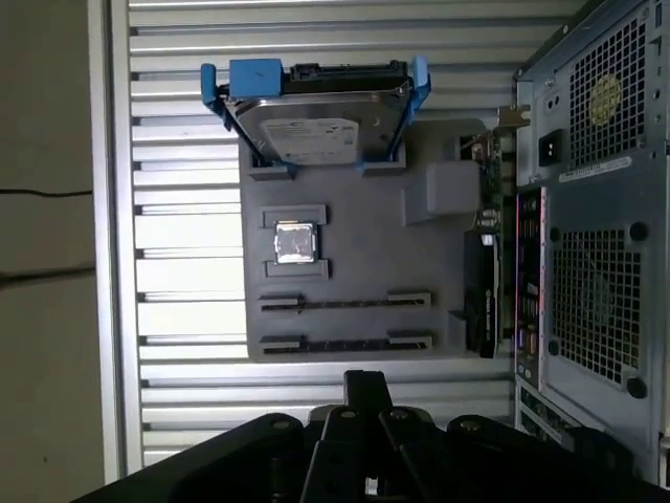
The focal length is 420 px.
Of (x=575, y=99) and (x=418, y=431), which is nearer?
(x=418, y=431)

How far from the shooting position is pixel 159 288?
14.58 inches

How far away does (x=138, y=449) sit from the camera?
1.229ft

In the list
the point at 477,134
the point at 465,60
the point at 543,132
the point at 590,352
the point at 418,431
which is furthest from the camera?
the point at 465,60

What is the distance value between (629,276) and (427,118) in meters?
0.210

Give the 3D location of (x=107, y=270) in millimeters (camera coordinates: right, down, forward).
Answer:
(-205, 13, 368)

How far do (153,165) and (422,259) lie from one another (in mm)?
253

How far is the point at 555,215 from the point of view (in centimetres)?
29.5

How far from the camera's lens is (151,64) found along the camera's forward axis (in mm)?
366

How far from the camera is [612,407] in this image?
23.5 cm

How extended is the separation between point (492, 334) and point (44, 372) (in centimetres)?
134.5

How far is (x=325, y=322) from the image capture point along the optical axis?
36.2 cm

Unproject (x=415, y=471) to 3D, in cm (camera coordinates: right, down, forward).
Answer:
(1.6, 4.3, 8.2)

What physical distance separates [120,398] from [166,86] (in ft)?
0.939

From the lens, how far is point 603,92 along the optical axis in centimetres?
26.2

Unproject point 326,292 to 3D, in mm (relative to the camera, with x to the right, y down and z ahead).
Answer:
(-9, 32, 362)

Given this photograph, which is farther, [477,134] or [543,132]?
[543,132]

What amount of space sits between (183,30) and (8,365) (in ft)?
4.182

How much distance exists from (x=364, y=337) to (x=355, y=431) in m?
0.264

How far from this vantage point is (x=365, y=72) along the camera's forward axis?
0.211 meters

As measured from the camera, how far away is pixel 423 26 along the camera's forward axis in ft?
1.191

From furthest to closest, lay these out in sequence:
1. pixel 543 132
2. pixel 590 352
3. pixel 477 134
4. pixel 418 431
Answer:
pixel 543 132 → pixel 477 134 → pixel 590 352 → pixel 418 431

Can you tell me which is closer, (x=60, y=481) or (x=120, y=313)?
(x=120, y=313)
